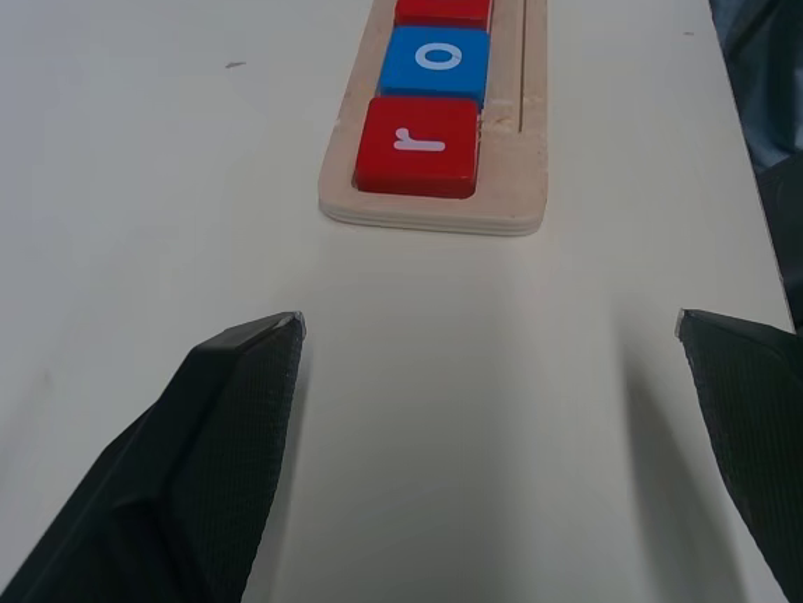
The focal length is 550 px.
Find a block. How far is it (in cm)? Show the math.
Position in the image: (417, 150)
Opposite edges: (360, 144), (476, 149)
Span in pixels = √((476 - 360)² + (149 - 144)²) = 116 px
True span ≈ 3.1 cm
Distance = focal length × true span / span in pixels = 550 × 3.1 / 116 = 14.7 cm
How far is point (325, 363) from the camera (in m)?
0.123
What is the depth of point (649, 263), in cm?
13.8
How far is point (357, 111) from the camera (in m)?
0.160
